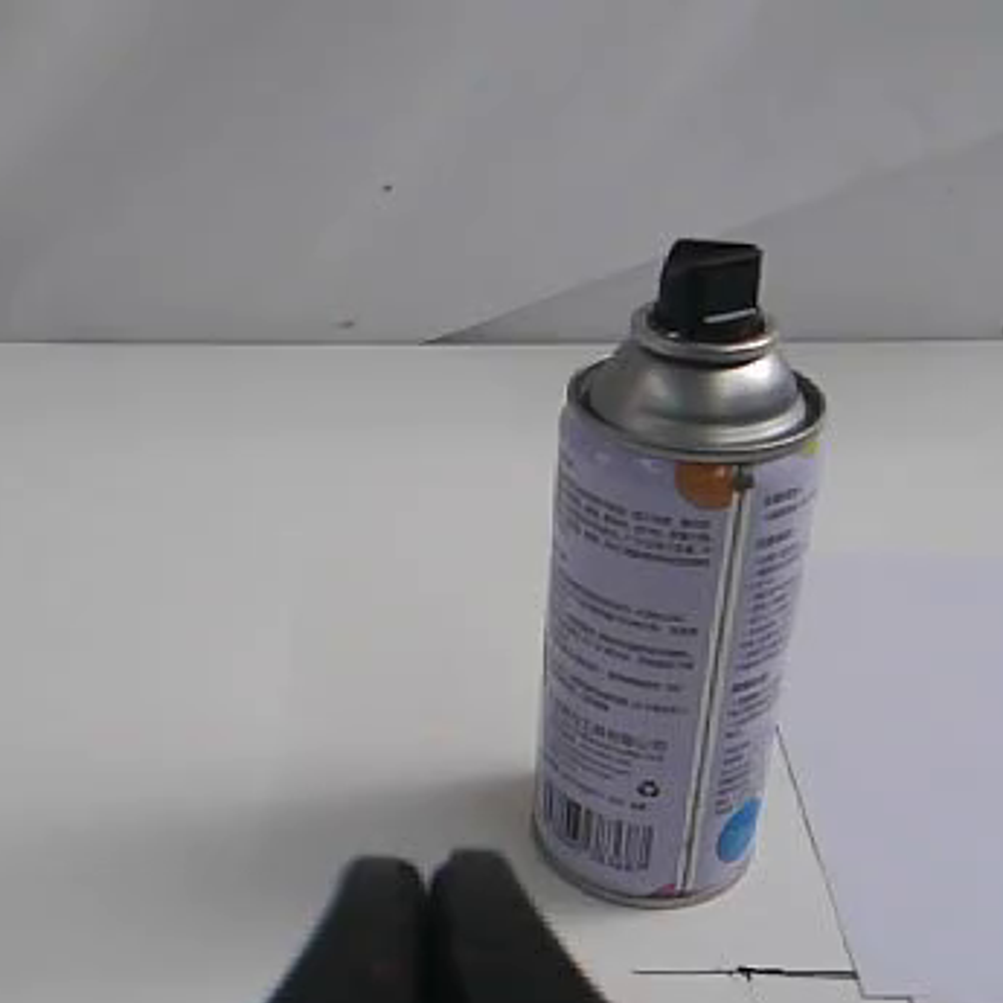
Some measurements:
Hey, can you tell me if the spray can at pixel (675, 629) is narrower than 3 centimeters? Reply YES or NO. NO
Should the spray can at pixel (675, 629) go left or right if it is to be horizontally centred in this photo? left
